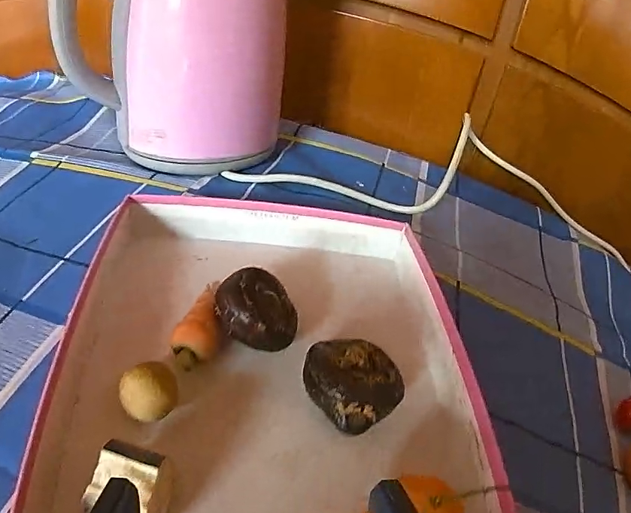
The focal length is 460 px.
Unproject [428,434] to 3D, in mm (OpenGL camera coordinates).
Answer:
(55, -81, -203)

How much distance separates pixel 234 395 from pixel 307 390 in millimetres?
33

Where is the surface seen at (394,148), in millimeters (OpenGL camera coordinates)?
(90, 124, -508)

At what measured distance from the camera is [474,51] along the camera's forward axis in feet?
1.43

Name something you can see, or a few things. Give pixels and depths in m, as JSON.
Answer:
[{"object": "tray", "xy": [356, 272], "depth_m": 0.291}]

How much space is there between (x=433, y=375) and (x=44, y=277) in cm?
22.9

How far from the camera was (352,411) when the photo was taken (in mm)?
185

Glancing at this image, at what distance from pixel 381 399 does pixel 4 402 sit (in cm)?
17.3

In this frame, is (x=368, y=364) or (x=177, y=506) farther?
(x=368, y=364)

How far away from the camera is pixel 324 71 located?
484 millimetres

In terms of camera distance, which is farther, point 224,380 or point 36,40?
point 36,40

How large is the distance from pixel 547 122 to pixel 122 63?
1.357ft

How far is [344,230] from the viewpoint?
30.0cm

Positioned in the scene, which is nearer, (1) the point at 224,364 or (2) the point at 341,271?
(1) the point at 224,364

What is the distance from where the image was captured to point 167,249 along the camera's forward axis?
275 millimetres

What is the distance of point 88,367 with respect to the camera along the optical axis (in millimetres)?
192

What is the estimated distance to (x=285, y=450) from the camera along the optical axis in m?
0.18

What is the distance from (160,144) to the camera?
347 millimetres
